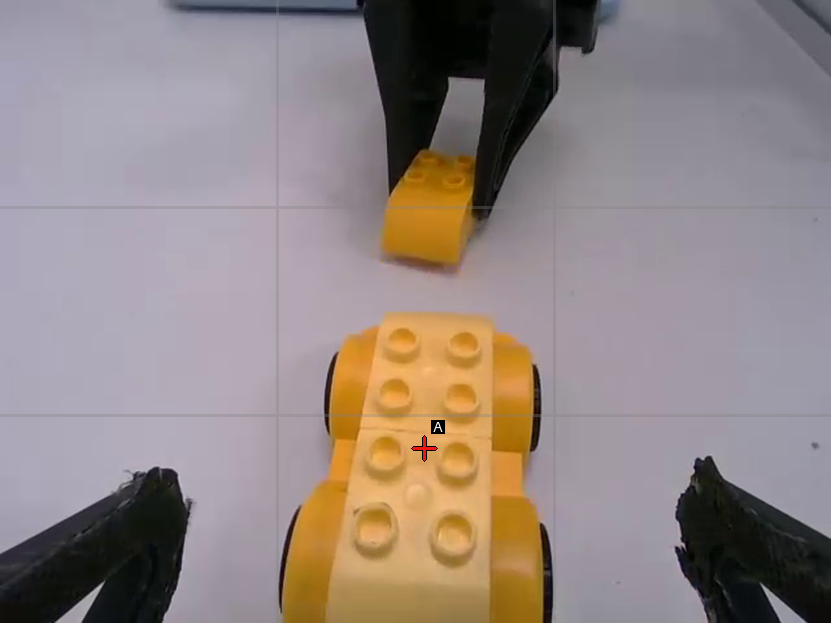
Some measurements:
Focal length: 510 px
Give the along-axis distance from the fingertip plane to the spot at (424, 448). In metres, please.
about 0.023 m

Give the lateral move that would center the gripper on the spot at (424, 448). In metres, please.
left 0.001 m

